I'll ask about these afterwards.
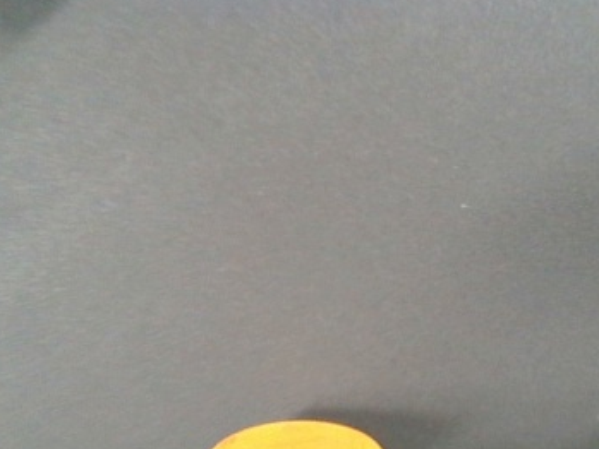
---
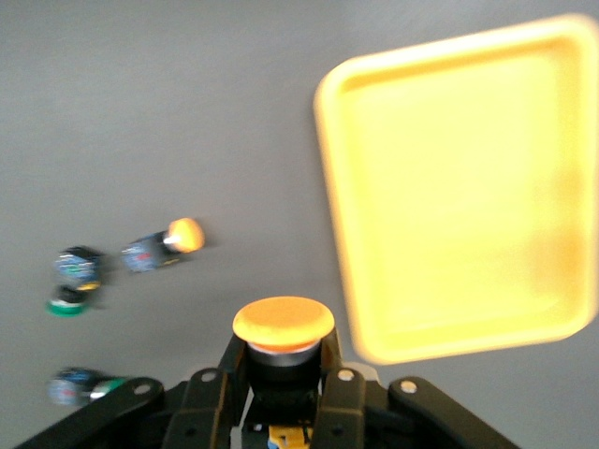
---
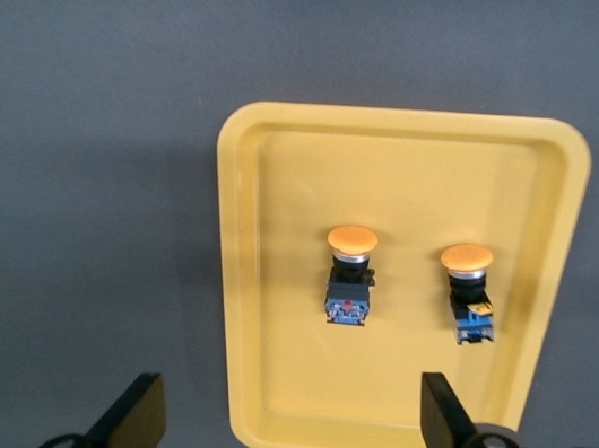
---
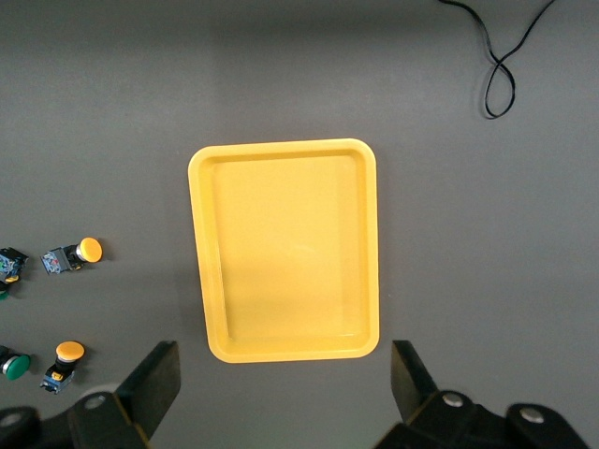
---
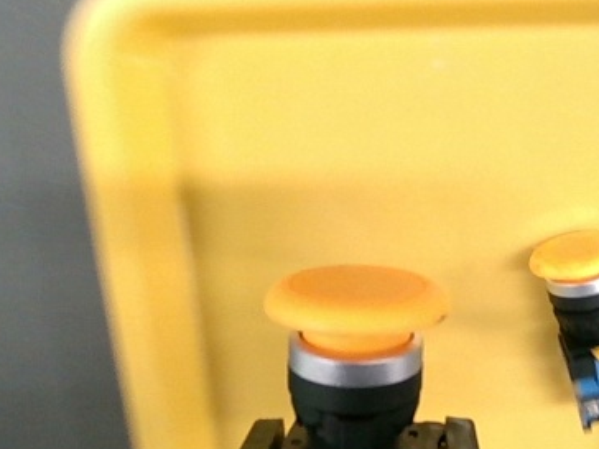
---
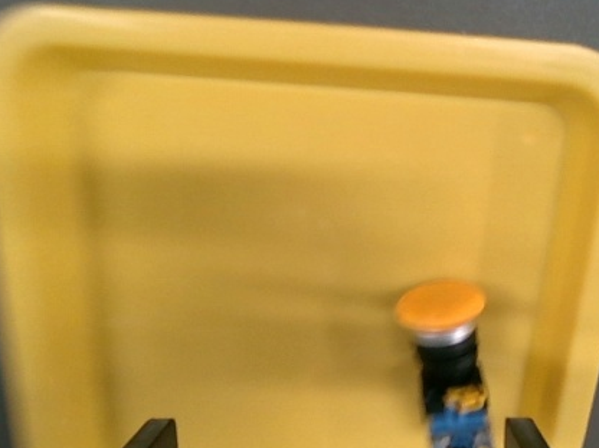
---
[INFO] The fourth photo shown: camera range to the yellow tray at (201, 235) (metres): 0.528
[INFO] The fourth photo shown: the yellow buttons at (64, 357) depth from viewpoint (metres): 0.571
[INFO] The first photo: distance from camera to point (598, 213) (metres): 0.156
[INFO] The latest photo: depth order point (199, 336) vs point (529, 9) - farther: point (199, 336)
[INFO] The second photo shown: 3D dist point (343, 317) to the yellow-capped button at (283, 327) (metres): 0.324
